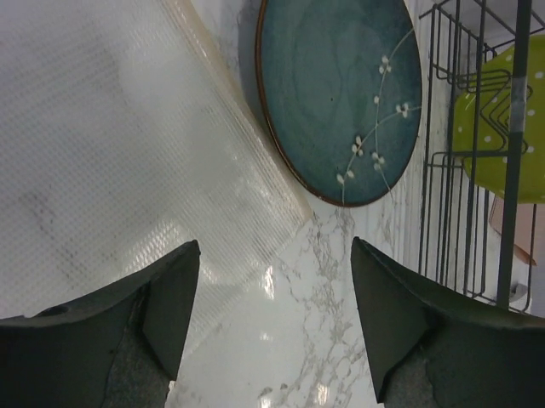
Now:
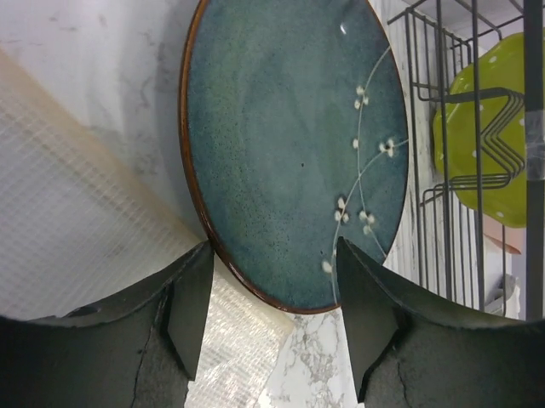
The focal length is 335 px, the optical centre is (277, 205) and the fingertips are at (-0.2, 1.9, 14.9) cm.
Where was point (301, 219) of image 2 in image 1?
[325, 139]
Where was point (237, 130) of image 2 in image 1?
[289, 57]
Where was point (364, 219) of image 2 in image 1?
[376, 159]
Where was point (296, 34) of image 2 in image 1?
[341, 4]
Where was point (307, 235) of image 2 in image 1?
[328, 152]
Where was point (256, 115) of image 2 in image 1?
[304, 51]
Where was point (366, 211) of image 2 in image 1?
[378, 153]
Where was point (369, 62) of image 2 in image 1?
[394, 38]
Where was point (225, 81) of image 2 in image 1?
[286, 20]
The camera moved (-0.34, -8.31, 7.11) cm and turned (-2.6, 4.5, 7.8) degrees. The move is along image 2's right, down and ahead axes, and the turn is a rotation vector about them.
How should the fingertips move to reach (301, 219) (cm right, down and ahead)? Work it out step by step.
Same point in image 1: (325, 139)
Lens distortion: small
With the camera's turn undone = (325, 139) rotated by (2.6, -4.5, -7.8) degrees = (288, 119)
Parallax in y = 119 - 219 = -100 px
Pixels from centre = 119 - 205 = -86 px
Depth = (focal length × move down - pixels from centre × move ahead) / parallax = (335 × (-8.31) - (-86) × 7.11) / (-100) = (-2783.85 - (-611.46)) / (-100) = -2172.39 / (-100) = 21.7 cm
Right of the camera = (x - centre x) × depth / focal length = (301 - 277) × 21.7 / 335 = 1.6 cm
Down from the camera = (y - centre y) × depth / focal length = (219 - 205) × 21.7 / 335 = 0.9 cm
Offset = (right, down, depth) - fingertips = (1.6, 0.9, 21.7) - (-0.2, 1.9, 14.9) = (1.8, -1.0, 6.8) cm
Between the fingers? no
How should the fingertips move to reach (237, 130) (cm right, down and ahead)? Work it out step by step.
Same point in image 1: (289, 57)
Lens distortion: small
With the camera's turn undone = (289, 57) rotated by (2.6, -4.5, -7.8) degrees = (241, 40)
Parallax in y = 40 - 130 = -90 px
Pixels from centre = 40 - 205 = -165 px
Depth = (focal length × move down - pixels from centre × move ahead) / parallax = (335 × (-8.31) - (-165) × 7.11) / (-90) = (-2783.85 - (-1173.15)) / (-90) = -1610.7 / (-90) = 17.9 cm
Right of the camera = (x - centre x) × depth / focal length = (237 - 277) × 17.9 / 335 = -2.1 cm
Down from the camera = (y - centre y) × depth / focal length = (130 - 205) × 17.9 / 335 = -4.0 cm
Offset = (right, down, depth) - fingertips = (-2.1, -4.0, 17.9) - (-0.2, 1.9, 14.9) = (-1.9, -5.9, 3.0) cm
Between the fingers? no
